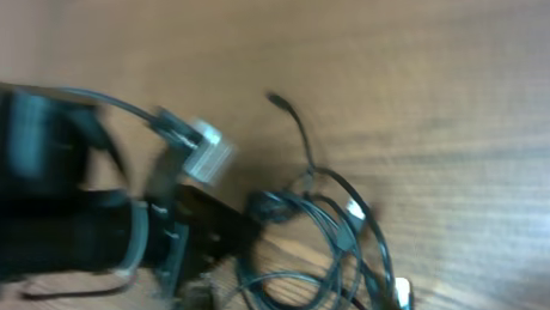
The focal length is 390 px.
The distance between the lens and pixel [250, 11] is 18.9in.
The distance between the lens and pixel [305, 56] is 15.9in.
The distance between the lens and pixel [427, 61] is 12.6in.
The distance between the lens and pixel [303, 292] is 13.3in.
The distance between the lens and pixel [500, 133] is 10.7in.
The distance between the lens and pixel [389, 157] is 12.6in.
